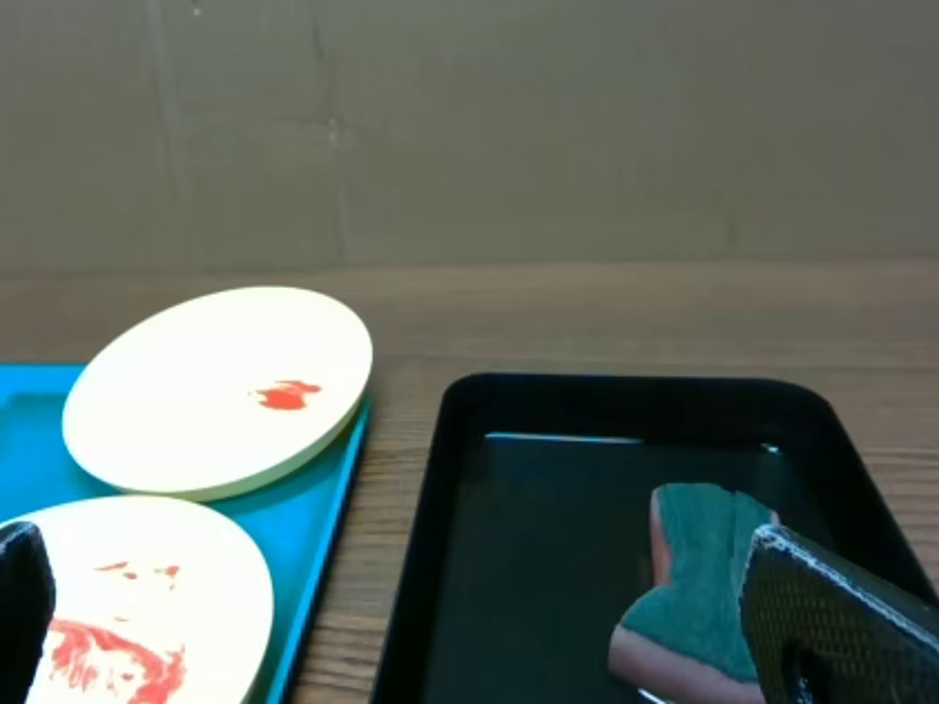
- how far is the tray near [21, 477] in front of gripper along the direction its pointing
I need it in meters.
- Approx. 0.260 m
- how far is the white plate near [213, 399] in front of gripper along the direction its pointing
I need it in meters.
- Approx. 0.312 m
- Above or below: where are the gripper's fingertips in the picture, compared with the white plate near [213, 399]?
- Below
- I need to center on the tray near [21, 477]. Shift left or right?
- Left
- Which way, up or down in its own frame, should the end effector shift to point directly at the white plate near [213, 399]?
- Down
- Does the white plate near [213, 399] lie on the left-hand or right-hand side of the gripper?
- Left
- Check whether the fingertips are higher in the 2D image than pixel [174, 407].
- No
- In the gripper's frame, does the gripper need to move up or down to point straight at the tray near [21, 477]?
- Down
